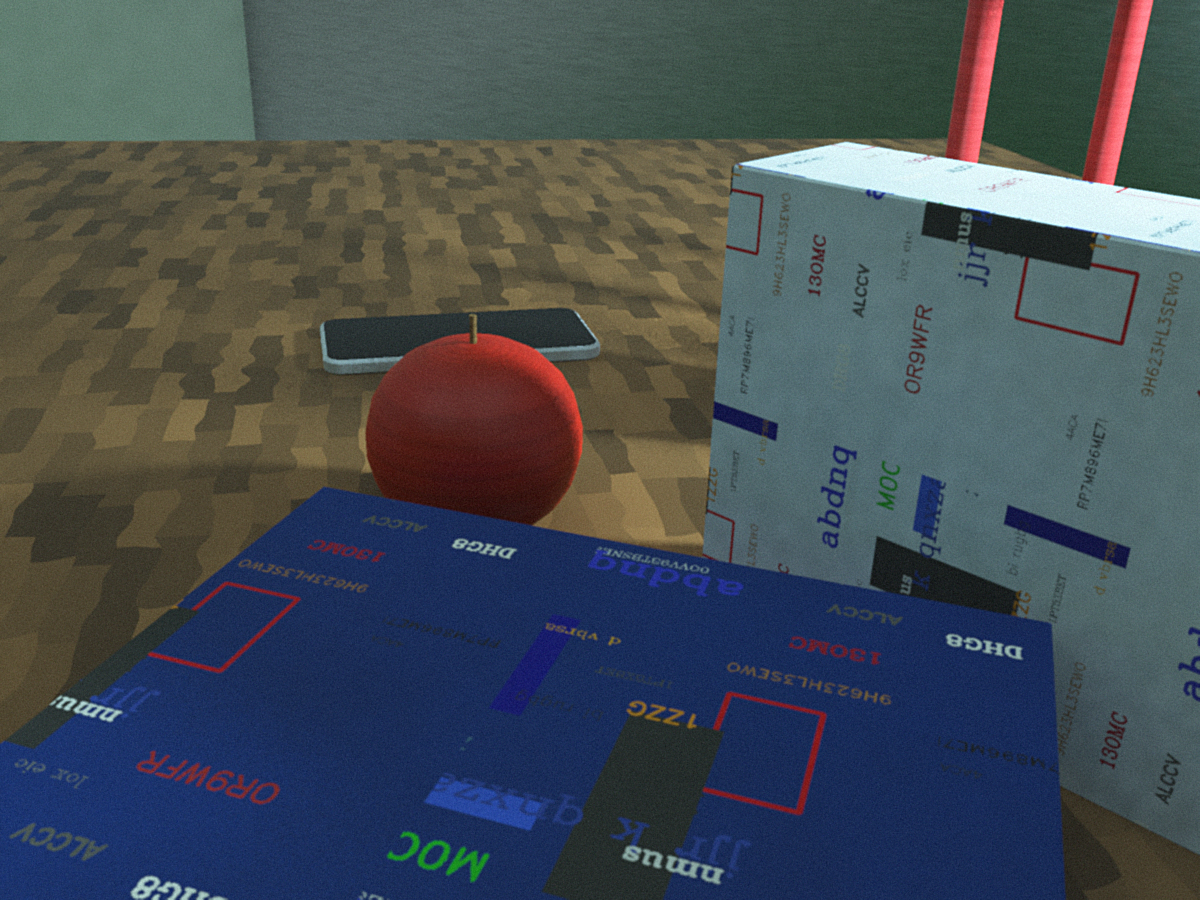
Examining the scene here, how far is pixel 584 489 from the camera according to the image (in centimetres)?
46.4

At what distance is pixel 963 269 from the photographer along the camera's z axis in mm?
285

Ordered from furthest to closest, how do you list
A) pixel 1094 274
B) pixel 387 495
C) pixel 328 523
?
pixel 387 495
pixel 328 523
pixel 1094 274

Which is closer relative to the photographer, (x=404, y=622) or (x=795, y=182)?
(x=404, y=622)

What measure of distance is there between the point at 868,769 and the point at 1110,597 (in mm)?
92

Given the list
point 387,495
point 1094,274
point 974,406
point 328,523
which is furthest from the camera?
point 387,495

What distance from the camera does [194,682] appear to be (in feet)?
0.831

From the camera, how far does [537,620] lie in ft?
0.918

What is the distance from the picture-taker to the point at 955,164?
334 millimetres

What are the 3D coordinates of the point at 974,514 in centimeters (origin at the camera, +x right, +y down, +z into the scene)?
(9.9, 1.7, 30.3)

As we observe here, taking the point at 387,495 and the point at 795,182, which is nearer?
the point at 795,182

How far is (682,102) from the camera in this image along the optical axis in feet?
9.854

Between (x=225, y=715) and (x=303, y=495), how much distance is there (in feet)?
0.708

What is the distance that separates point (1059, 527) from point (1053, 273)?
64mm

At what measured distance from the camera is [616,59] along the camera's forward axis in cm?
306.1

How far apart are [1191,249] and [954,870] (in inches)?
5.61

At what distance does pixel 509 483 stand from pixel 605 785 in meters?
0.173

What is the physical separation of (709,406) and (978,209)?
274 millimetres

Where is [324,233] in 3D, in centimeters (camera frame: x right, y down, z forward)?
(-19.8, -15.5, 82.3)

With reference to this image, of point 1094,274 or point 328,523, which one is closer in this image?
point 1094,274

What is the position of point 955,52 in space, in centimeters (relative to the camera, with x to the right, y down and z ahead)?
(80.9, -90.4, 260.9)

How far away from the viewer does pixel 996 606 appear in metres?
0.307

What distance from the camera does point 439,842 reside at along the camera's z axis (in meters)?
0.212
